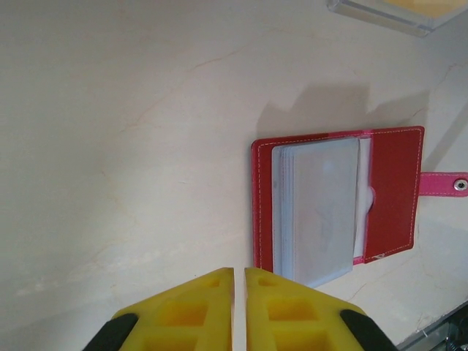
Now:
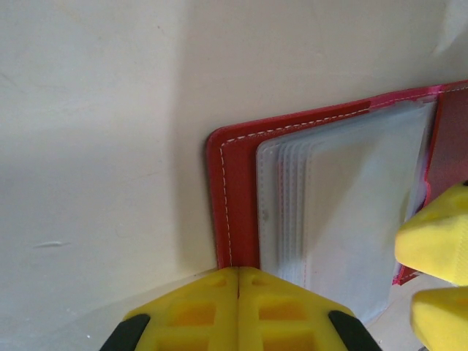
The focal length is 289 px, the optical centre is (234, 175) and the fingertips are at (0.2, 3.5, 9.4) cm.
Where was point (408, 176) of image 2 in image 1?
[352, 177]
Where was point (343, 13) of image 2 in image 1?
[312, 92]
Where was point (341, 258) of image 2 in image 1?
[319, 221]
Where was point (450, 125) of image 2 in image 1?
[380, 153]
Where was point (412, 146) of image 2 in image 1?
[354, 159]
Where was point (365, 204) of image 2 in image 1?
[330, 189]
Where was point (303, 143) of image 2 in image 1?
[292, 148]
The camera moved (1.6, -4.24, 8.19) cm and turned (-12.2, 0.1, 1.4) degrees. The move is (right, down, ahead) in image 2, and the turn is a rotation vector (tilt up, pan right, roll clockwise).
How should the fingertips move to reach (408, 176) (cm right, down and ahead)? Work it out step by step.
In image 1: (352, 177)
Lens distortion: small
Without the rotation = (352, 177) rotated by (12.2, -0.1, -1.4) degrees = (353, 112)
Shift in y = 112 - 176 = -64 px
Pixels from centre = 112 - 175 = -63 px
Depth = (focal length × move down - pixels from centre × move ahead) / shift = (289 × (-4.24) - (-63) × 8.19) / (-64) = (-1225.36 - (-515.97)) / (-64) = -709.39 / (-64) = 11.1 cm
Right of the camera = (x - centre x) × depth / focal length = (408 - 234) × 11.1 / 289 = 6.7 cm
Down from the camera = (y - centre y) × depth / focal length = (176 - 175) × 11.1 / 289 = 0.0 cm
Offset = (right, down, depth) - fingertips = (6.7, 0.0, 11.1) - (0.2, 3.5, 9.4) = (6.5, -3.5, 1.7) cm
Between the fingers? no
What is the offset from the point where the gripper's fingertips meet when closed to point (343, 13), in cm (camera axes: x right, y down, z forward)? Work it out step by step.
In image 1: (312, 92)
Lens distortion: small
Without the rotation = (312, 92) rotated by (12.2, -0.1, -1.4) degrees = (316, 18)
Shift in x = 316 - 343 = -27 px
Pixels from centre = 316 - 234 = 82 px
Depth = (focal length × move right - pixels from centre × move ahead) / shift = (289 × 1.6 - 82 × 8.19) / (-27) = (462.4 - 671.58) / (-27) = -209.18 / (-27) = 7.7 cm
Right of the camera = (x - centre x) × depth / focal length = (343 - 234) × 7.7 / 289 = 2.9 cm
Down from the camera = (y - centre y) × depth / focal length = (13 - 175) × 7.7 / 289 = -4.3 cm
Offset = (right, down, depth) - fingertips = (2.9, -4.3, 7.7) - (0.2, 3.5, 9.4) = (2.7, -7.8, -1.7) cm
Between the fingers? no
